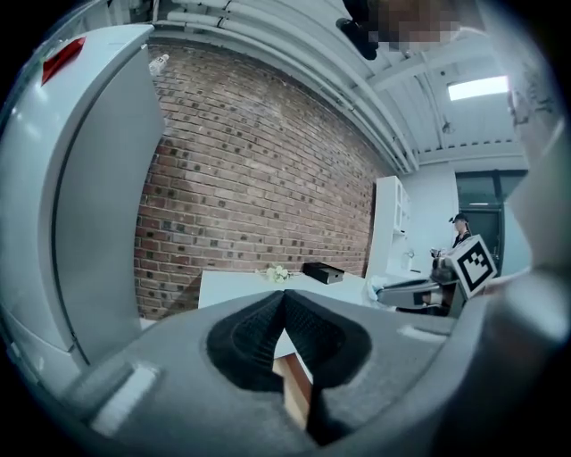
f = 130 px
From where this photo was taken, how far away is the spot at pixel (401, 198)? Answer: Approximately 146.7 centimetres.
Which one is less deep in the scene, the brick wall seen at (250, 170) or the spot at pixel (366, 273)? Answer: The brick wall seen at (250, 170).
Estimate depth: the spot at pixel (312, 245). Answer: Approximately 110.1 centimetres.
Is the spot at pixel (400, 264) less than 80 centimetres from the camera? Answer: No.
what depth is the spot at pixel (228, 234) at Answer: Approximately 76.7 centimetres.
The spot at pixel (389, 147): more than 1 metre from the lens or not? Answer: Yes.
